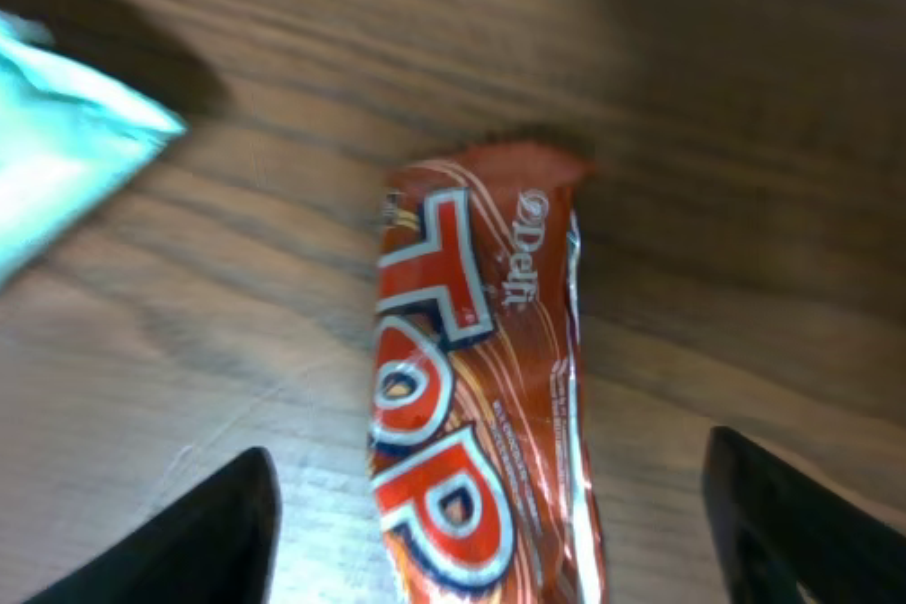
For the fingertips to be even with the mint packet, the arm must advance 4.3 centimeters.
From the hand's current position, the mint packet is to the left.
In this camera frame, the fingers aim at the mint packet once they move up.
